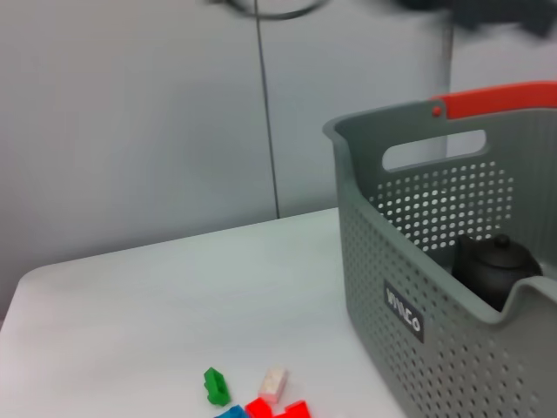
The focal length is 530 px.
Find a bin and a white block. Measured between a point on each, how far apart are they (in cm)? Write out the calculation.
Bin: pixel (418, 288), depth ≈ 33.2 cm
White block: pixel (274, 380), depth ≈ 44.6 cm
Difference in the image plane ≈ 13.1 cm
Depth difference = 44.6 - 33.2 = 11.4 cm
Distance = sqrt(difference in the image plane^2 + depth difference^2) = sqrt(13.1^2 + 11.4^2) = 17.4 cm
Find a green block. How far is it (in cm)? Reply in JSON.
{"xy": [216, 385], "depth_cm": 44.2}
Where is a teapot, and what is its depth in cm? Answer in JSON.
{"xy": [496, 266], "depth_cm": 49.4}
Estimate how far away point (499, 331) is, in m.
0.260
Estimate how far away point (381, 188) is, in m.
0.517
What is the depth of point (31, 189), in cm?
67.2
